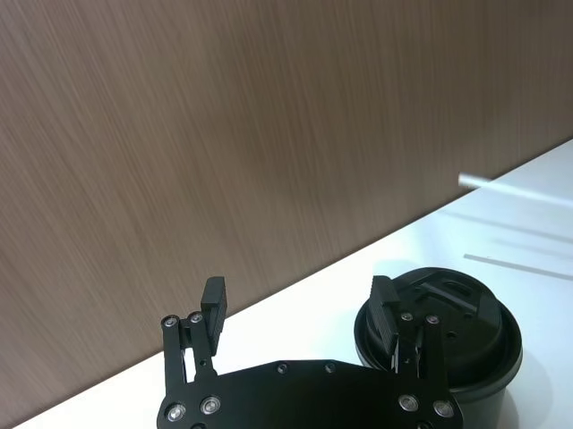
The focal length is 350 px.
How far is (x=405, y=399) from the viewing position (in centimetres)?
11.3

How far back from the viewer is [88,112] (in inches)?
11.63

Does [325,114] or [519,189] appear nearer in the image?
[325,114]

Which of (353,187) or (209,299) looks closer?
(209,299)

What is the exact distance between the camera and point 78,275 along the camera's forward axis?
0.33 metres

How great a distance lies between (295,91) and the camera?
368 mm

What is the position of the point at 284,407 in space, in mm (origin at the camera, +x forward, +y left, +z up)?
(110, 0, -60)

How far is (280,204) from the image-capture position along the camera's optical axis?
1.320 feet

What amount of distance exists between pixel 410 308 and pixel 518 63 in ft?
1.57

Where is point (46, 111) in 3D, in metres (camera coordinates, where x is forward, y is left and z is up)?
(0.283, 0.195, 0.085)

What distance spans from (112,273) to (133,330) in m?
0.07

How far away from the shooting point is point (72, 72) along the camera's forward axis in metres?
0.28

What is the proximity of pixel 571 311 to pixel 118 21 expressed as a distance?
456 millimetres

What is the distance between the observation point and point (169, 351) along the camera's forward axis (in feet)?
0.46

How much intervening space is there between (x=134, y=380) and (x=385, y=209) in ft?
1.19

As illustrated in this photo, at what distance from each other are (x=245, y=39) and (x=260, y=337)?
301mm

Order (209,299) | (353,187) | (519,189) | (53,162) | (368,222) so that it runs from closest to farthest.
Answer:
1. (209,299)
2. (53,162)
3. (353,187)
4. (368,222)
5. (519,189)

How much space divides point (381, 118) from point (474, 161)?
0.20m

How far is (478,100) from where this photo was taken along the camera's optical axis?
487 mm

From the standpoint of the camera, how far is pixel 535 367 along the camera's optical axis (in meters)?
0.27

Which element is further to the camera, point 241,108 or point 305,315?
point 305,315

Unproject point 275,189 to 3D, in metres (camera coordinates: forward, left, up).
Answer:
(0.393, 0.012, 0.029)

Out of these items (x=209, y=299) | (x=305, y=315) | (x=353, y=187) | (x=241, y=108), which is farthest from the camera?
(x=353, y=187)
